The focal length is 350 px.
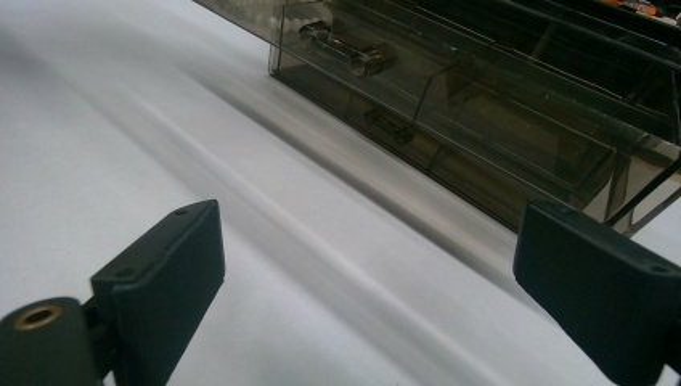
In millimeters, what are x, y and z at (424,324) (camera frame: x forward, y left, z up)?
(145, -35, -55)

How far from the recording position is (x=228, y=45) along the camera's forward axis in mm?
310

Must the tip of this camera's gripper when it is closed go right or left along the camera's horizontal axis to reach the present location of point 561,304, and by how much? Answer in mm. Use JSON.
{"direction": "right", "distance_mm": 37}

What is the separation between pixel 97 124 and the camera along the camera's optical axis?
187 millimetres

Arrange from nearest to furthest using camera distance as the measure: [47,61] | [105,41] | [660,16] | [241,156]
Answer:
[241,156], [47,61], [105,41], [660,16]

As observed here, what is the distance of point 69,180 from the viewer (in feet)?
0.505

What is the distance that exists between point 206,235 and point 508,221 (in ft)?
0.594

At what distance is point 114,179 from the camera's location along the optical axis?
0.161 m

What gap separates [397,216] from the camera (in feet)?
0.633

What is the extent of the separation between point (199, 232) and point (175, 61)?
0.230 meters

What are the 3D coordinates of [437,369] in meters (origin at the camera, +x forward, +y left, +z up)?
(0.132, -0.037, -0.067)

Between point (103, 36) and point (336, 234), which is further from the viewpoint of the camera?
point (103, 36)

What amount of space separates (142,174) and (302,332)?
109 mm

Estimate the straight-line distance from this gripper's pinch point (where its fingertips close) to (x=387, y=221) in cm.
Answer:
7.8

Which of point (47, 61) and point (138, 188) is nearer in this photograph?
point (138, 188)

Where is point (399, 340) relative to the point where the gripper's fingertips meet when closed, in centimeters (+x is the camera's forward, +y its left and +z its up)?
(2.4, -1.4, -5.1)

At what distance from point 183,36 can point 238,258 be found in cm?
24.3

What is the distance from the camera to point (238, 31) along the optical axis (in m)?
0.343

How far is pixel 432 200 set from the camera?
21.2 cm

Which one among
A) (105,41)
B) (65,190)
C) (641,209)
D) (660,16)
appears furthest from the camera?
(660,16)

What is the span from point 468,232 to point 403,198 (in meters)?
0.041

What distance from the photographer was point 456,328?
0.484 ft

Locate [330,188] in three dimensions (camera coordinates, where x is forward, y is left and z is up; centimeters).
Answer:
(19.7, 0.6, 0.2)

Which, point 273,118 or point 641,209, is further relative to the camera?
point 273,118

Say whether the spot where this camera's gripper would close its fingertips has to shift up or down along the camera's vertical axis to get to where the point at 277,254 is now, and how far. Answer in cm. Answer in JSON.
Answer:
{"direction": "down", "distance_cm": 2.1}

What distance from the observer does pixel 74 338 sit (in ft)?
0.166

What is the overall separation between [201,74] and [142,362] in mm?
239
